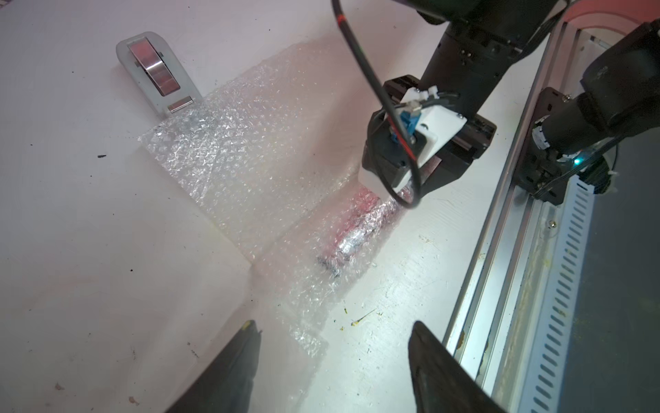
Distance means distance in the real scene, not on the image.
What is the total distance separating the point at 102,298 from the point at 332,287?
0.23 metres

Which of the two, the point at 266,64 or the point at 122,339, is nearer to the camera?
the point at 122,339

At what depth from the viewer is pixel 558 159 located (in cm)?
33.1

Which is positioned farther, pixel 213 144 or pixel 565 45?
pixel 565 45

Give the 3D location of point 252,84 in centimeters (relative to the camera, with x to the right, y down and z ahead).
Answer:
(-11.0, -15.5, 32.1)

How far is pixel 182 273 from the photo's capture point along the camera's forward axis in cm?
23.9

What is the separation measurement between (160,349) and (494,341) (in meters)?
0.35

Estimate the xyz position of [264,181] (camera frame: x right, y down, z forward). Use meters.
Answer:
(-0.080, -0.025, 0.280)

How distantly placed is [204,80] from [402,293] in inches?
14.21

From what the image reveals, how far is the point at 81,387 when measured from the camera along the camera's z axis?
0.20 metres

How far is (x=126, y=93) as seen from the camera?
29.4 centimetres

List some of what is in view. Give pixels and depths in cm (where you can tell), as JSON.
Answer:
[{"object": "aluminium rail", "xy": [500, 257], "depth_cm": 28.9}, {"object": "clear bubble wrap sheet", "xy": [243, 143]}]

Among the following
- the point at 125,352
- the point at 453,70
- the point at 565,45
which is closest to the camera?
the point at 453,70

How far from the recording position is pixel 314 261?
259mm

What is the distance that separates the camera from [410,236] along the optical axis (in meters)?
0.28

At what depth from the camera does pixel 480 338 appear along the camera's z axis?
25.6cm

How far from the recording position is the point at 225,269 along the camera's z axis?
0.805 feet

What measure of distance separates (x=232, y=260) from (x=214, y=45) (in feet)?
0.96
